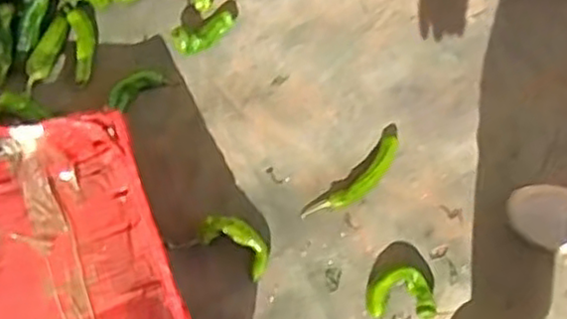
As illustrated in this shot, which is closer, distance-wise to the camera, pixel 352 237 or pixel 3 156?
pixel 3 156

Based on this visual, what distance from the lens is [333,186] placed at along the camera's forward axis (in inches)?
46.21

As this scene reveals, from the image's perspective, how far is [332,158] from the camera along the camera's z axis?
3.893 feet

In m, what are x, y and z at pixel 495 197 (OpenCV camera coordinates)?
(0.348, 0.062, 1.164)

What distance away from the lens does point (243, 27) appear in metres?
1.239

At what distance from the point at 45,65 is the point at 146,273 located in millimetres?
409

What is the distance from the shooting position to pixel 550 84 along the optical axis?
122.5 cm

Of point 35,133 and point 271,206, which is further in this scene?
point 271,206

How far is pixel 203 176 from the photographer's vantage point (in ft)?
3.855

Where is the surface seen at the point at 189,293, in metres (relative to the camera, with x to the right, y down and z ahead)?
(-0.152, 0.215, 1.116)

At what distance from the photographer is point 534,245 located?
45.12 inches

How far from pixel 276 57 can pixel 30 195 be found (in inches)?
19.01

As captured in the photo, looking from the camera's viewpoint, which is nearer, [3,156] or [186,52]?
[3,156]

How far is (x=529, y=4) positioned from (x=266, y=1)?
471mm

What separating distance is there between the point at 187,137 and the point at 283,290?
31.0cm

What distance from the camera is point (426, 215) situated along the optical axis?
1167mm

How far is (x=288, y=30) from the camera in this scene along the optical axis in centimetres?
124.8

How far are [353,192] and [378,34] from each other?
292mm

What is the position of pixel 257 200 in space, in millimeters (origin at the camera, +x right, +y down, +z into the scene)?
(-43, 68, 1157)

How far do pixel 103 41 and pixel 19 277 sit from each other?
1.431 feet

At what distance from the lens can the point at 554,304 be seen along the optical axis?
1122 mm
